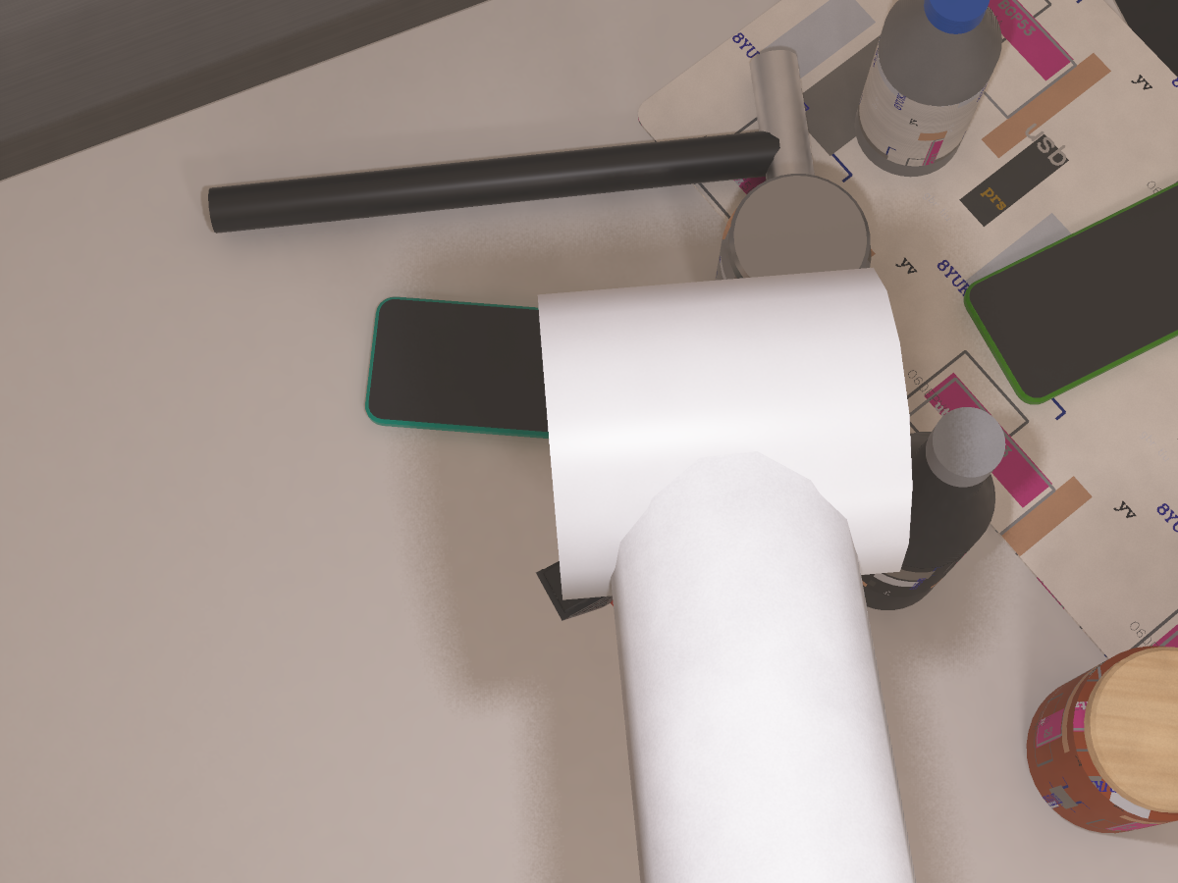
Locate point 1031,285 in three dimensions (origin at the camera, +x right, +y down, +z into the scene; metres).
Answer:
(0.241, -0.085, 1.022)

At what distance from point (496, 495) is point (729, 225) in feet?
0.650

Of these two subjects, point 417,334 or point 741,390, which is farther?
point 417,334

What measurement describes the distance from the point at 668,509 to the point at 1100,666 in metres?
0.401

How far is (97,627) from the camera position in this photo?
3.236 ft

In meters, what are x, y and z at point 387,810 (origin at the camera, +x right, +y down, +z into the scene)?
(-0.103, 0.189, 0.961)

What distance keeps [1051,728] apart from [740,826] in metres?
0.462

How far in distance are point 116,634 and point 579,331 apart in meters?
0.509

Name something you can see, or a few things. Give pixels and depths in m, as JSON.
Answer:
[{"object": "hammer", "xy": [542, 171], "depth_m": 1.022}]

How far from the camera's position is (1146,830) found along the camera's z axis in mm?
957

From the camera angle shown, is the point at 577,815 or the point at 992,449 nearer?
the point at 992,449

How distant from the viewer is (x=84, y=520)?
1001 millimetres

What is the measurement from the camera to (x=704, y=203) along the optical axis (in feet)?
3.435

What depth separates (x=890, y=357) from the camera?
1.806 feet

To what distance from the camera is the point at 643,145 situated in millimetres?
1029

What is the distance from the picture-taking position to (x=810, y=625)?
0.520 metres

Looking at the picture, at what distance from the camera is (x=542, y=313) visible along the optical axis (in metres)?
0.568

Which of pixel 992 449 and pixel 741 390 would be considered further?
pixel 992 449
